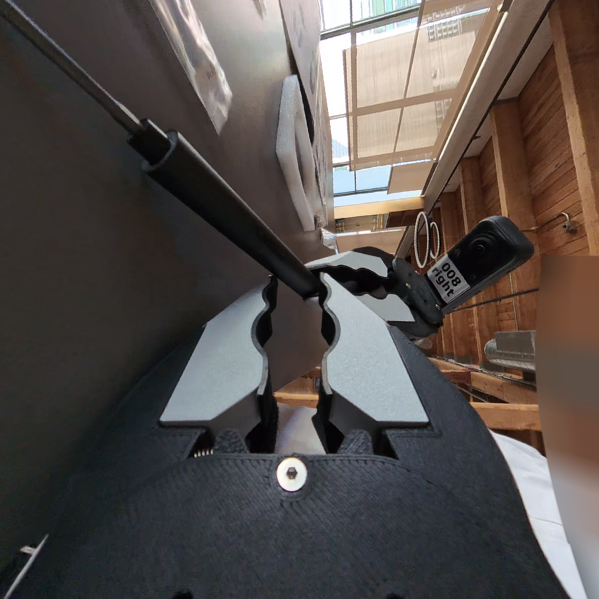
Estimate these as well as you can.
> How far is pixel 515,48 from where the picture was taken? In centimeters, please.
about 296.1 cm
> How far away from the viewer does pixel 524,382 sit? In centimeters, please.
about 290.8 cm
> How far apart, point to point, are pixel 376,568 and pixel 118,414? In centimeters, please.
about 6.6 cm
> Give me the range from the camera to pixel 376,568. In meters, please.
about 0.039 m
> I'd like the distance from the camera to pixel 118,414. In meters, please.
about 0.065 m
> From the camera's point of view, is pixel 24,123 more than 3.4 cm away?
yep
